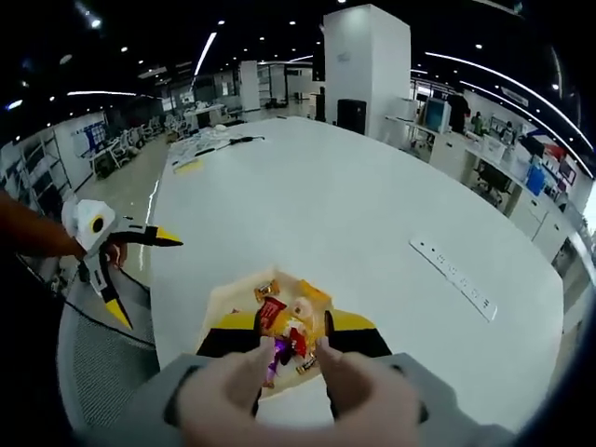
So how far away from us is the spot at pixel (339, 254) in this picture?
The spot at pixel (339, 254) is at a depth of 0.400 metres.
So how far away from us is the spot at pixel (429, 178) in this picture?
The spot at pixel (429, 178) is at a depth of 0.684 metres.
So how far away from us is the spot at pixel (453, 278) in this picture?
The spot at pixel (453, 278) is at a depth of 0.322 metres.
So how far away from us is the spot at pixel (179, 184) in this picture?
The spot at pixel (179, 184) is at a depth of 0.677 metres.
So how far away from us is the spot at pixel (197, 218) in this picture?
The spot at pixel (197, 218) is at a depth of 0.505 metres.
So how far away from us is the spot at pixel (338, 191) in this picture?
The spot at pixel (338, 191) is at a depth of 0.591 metres.
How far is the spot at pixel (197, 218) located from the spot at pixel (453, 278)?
As the crow flies, the spot at pixel (197, 218) to the spot at pixel (453, 278) is 0.666 metres.
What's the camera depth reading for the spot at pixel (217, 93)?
Along the camera's viewing axis, the spot at pixel (217, 93) is 5.224 metres out.
